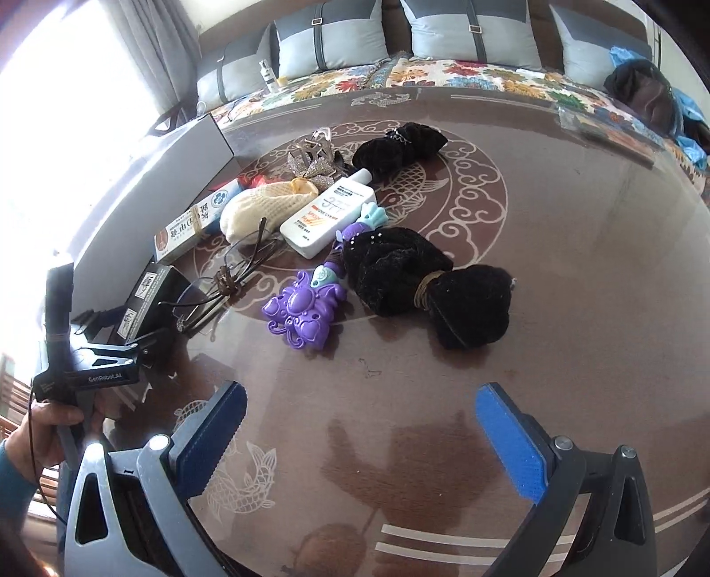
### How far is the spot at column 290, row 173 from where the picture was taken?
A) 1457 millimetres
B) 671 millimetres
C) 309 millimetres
C)

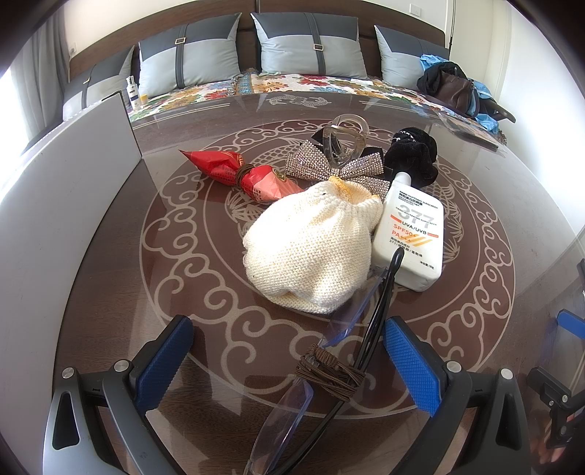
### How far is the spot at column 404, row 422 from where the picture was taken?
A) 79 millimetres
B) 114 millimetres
A)

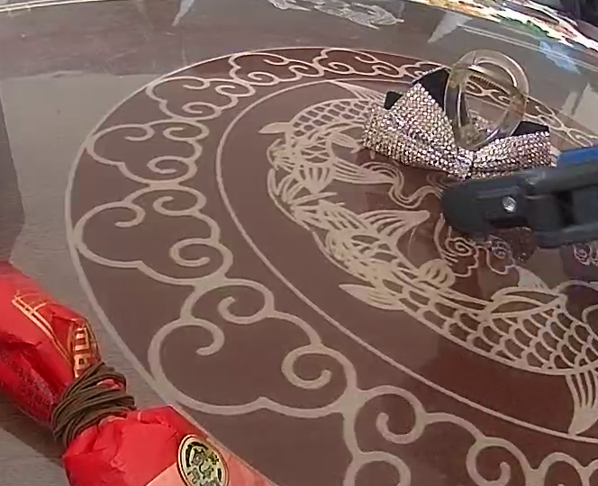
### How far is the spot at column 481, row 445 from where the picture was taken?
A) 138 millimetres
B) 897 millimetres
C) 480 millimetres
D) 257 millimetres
A)

